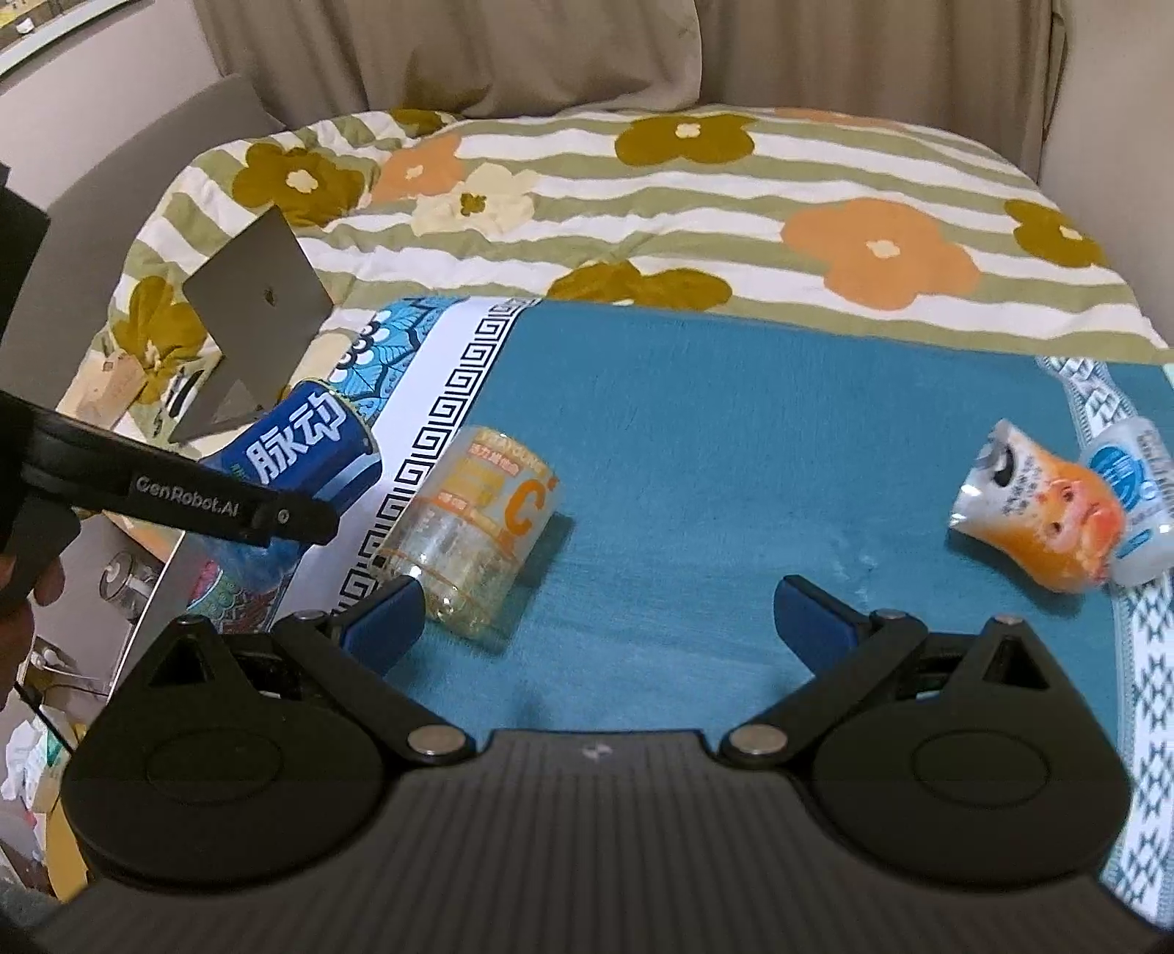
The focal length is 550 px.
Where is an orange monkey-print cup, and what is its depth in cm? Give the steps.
Pixel: (483, 505)
Opposite edges: (415, 495), (524, 559)
Size in pixels = sqrt((524 - 415)^2 + (559 - 495)^2) = 126 px
Actual size ≈ 5.5 cm
Distance from the camera = focal length * actual size / size in pixels = 550 * 5.5 / 126 = 24.0 cm
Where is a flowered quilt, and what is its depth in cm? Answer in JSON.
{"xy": [800, 216], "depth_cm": 72.7}
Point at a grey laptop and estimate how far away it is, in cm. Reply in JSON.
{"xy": [258, 296], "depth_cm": 63.4}
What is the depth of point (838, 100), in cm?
105.5
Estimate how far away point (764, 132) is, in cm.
87.5
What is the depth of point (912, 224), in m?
0.687
